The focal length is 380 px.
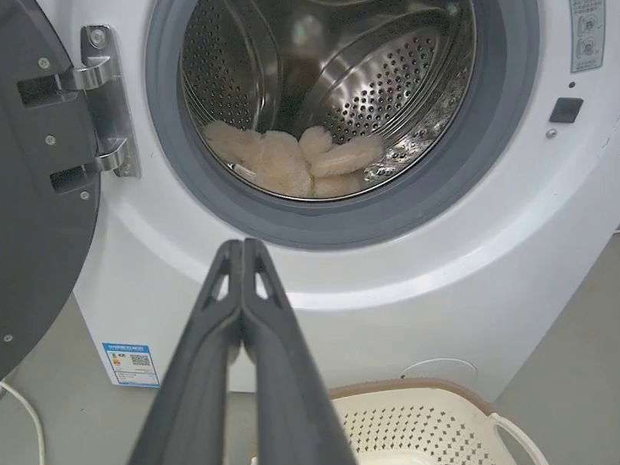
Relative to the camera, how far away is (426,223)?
0.431 metres

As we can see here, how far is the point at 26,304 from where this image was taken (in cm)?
30.5

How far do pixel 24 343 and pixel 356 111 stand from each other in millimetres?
656

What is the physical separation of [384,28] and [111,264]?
59.7cm

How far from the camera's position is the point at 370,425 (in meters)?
0.524

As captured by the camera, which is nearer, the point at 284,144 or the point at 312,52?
the point at 284,144

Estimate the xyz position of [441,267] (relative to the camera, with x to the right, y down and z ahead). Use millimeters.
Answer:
(148, 41, 461)

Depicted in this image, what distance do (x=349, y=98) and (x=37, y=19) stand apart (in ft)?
1.894

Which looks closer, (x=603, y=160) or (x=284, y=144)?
(x=603, y=160)

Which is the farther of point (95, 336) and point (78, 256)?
point (95, 336)

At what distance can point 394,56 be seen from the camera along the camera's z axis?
0.699m

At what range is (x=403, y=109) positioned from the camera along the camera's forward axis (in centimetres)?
74.9

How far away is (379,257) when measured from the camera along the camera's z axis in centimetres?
45.3

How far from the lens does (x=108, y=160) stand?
0.319 m

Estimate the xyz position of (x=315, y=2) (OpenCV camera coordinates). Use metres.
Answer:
(0.007, -0.390, 0.632)

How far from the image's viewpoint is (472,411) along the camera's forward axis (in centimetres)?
48.9

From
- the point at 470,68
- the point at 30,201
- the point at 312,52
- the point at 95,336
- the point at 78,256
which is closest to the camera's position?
the point at 30,201

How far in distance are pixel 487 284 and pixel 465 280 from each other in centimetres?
2.8

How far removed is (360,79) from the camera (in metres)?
0.716

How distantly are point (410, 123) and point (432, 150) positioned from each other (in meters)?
0.307

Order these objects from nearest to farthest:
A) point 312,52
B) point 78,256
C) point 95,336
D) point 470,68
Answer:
point 78,256
point 470,68
point 95,336
point 312,52

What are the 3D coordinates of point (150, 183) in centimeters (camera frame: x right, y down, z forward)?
(-17.1, -5.1, 37.6)

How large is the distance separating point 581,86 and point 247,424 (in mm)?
569
